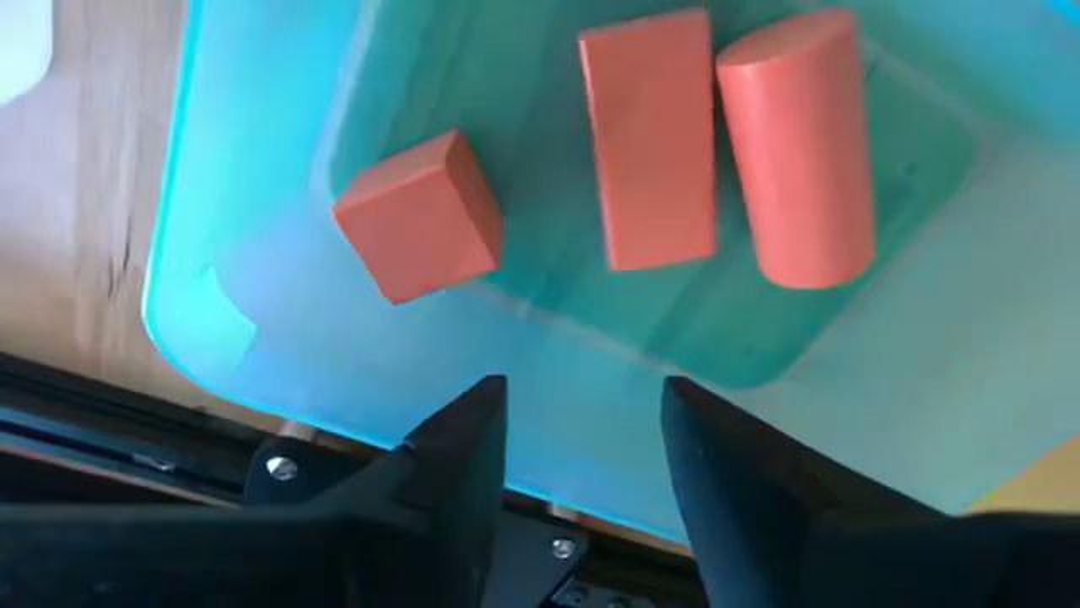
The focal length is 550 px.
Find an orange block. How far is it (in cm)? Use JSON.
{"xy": [417, 218], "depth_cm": 13.1}
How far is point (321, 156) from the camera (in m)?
0.15
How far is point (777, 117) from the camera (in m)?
0.12
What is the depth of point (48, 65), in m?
0.14
